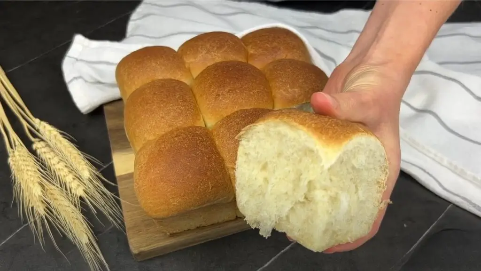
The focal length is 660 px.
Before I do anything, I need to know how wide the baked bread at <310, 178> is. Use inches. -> Around 3.3 inches across.
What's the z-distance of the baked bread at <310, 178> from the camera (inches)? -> 14.0 inches or so.
